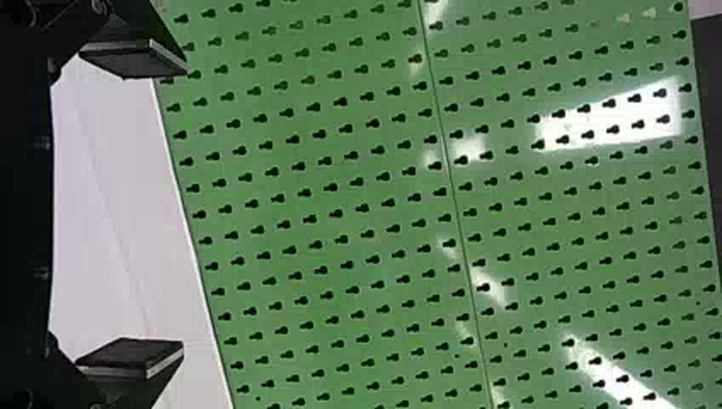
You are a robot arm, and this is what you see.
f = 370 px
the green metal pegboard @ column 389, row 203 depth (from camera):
70.4 cm
